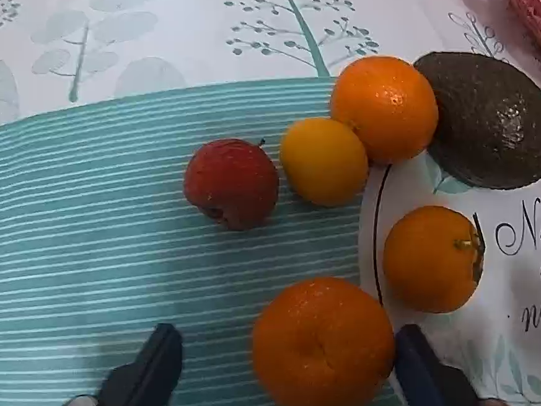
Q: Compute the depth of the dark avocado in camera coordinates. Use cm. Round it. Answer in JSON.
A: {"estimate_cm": 13}
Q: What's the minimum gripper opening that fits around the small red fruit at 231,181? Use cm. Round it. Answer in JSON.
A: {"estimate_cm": 3}
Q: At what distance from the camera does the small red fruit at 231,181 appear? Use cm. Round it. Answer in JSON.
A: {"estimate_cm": 12}
